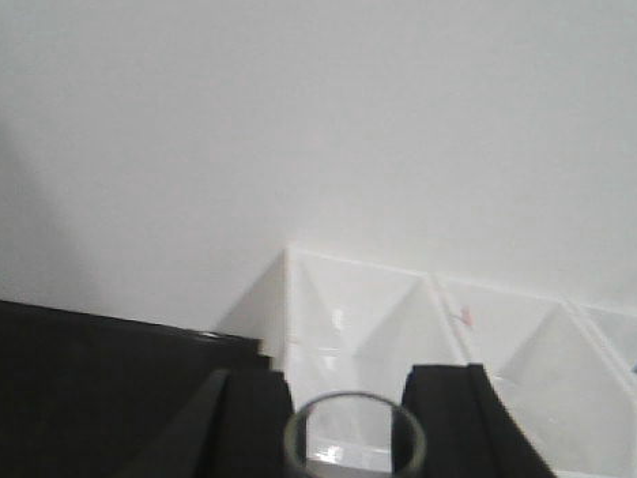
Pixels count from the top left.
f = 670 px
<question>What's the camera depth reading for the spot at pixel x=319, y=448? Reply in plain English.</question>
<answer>The distance from the camera to the spot at pixel x=319, y=448 comes out to 10.8cm.</answer>
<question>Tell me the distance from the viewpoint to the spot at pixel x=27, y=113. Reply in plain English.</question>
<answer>The spot at pixel x=27, y=113 is at a depth of 61.4cm.</answer>
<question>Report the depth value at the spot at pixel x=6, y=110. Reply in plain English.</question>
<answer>The camera sees the spot at pixel x=6, y=110 at a depth of 61.2cm.</answer>
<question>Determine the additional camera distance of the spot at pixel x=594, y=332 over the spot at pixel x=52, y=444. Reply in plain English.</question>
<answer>The spot at pixel x=594, y=332 is more remote from the camera than the spot at pixel x=52, y=444 by 14.3cm.</answer>
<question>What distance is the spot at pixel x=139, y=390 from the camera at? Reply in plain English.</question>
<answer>The camera sees the spot at pixel x=139, y=390 at a depth of 60.5cm.</answer>
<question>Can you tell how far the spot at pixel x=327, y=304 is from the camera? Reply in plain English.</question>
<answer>From where the picture was taken, the spot at pixel x=327, y=304 is about 70.0cm away.</answer>
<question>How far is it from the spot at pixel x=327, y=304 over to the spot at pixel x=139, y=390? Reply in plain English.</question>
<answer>distance from the spot at pixel x=327, y=304 to the spot at pixel x=139, y=390 is roughly 20.4cm</answer>
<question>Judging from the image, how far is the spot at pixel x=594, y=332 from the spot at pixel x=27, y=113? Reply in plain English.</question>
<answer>The spot at pixel x=594, y=332 and the spot at pixel x=27, y=113 are 57.8cm apart.</answer>
